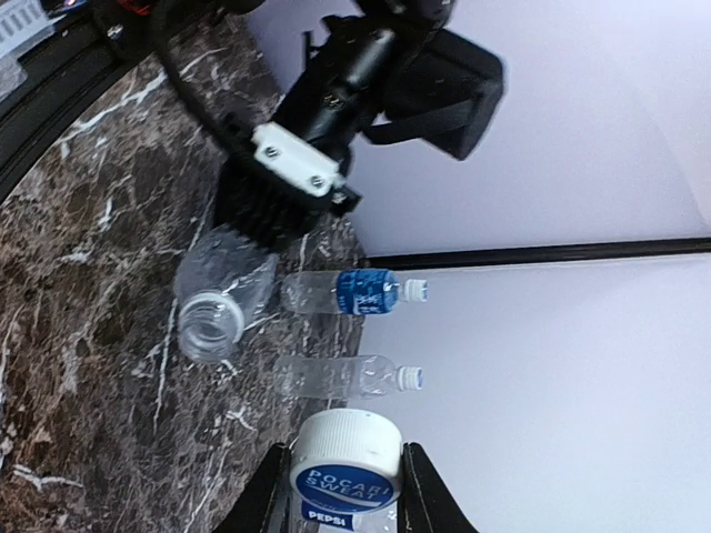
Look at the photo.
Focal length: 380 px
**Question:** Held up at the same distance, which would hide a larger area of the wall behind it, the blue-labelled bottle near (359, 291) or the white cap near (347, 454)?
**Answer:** The blue-labelled bottle

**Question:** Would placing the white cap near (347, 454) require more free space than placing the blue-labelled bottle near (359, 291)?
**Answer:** No

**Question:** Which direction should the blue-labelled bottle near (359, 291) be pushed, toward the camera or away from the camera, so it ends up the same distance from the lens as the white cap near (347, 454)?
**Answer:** Toward the camera

